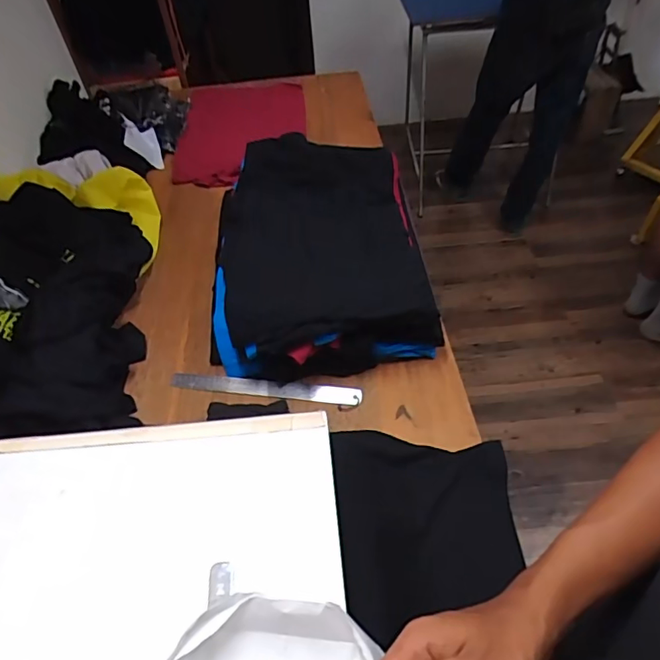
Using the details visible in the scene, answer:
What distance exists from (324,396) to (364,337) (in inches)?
4.67

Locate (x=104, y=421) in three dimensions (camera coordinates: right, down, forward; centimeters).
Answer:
(-34.9, 14.1, 79.5)

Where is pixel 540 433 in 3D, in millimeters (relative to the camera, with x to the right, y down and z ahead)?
(664, 327, 1623)

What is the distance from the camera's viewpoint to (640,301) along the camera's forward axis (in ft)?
6.425

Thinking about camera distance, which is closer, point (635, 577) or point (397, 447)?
point (635, 577)

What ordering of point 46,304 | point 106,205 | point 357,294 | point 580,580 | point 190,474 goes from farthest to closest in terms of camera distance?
point 106,205
point 46,304
point 357,294
point 190,474
point 580,580

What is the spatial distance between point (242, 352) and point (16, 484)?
0.358 meters

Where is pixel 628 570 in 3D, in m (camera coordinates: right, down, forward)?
(0.212, 0.171, 0.365)

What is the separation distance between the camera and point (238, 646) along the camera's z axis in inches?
18.32

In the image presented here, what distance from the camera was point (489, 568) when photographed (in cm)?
62.4

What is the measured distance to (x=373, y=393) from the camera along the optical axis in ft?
2.769

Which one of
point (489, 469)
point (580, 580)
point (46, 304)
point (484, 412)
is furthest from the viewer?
point (484, 412)

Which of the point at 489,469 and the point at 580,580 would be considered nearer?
the point at 580,580

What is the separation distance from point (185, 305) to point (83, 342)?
8.51 inches

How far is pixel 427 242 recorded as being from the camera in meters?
2.224

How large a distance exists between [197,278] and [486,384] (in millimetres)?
1125

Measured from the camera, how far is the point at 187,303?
39.22 inches

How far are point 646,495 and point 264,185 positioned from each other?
2.851 feet

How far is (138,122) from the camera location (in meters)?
1.364

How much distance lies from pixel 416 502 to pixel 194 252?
28.19 inches

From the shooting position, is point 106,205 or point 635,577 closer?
point 635,577

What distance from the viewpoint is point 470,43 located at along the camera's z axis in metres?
2.113

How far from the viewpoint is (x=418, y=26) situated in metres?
1.918
